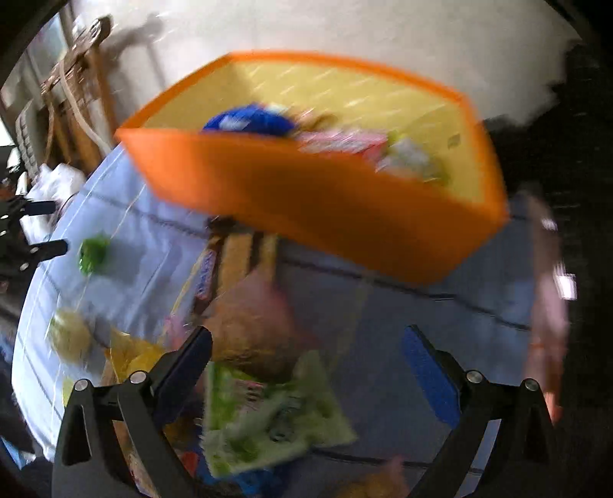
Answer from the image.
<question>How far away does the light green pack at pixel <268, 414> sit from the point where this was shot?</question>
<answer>13.4 cm</answer>
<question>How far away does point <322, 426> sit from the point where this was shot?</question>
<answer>15.0 cm</answer>
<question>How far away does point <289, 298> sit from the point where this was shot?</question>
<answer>20.3 cm</answer>
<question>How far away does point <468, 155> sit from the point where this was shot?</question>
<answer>17.1 cm</answer>
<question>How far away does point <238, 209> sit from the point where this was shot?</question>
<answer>20.0 cm</answer>
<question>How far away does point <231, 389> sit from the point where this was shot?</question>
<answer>13.9 cm</answer>
